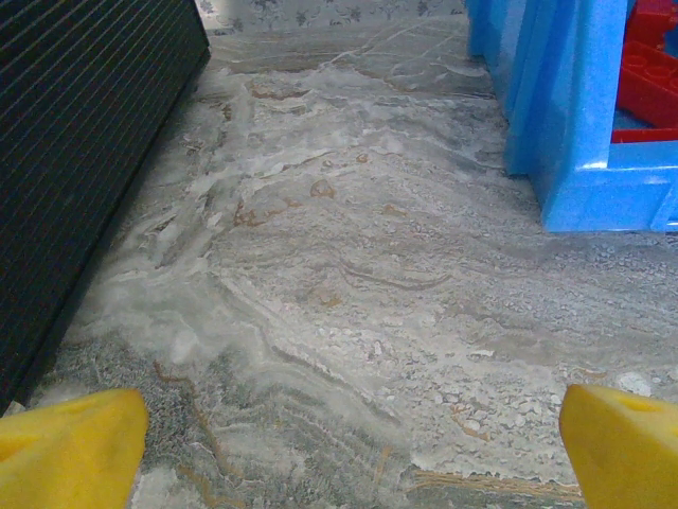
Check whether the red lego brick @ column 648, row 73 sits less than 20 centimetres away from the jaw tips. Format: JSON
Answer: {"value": false}
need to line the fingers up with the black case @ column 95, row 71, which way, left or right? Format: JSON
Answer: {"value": "left"}
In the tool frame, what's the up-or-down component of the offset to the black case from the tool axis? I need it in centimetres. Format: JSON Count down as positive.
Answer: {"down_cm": -6.6}
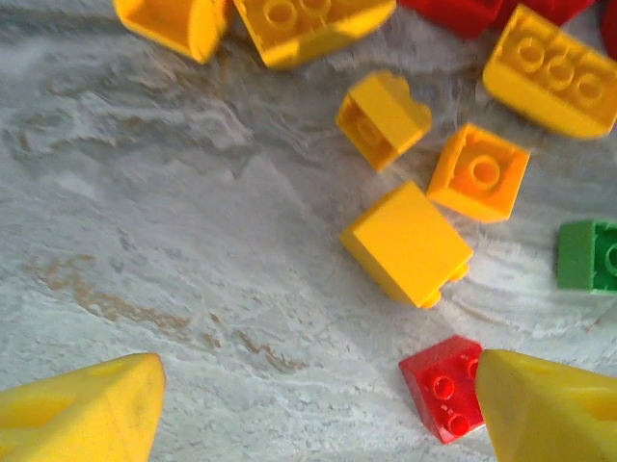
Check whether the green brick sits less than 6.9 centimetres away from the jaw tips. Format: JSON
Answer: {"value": false}
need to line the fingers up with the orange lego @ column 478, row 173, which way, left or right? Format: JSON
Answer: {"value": "right"}
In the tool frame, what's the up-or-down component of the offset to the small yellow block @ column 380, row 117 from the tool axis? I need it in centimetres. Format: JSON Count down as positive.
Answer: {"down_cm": -4.8}
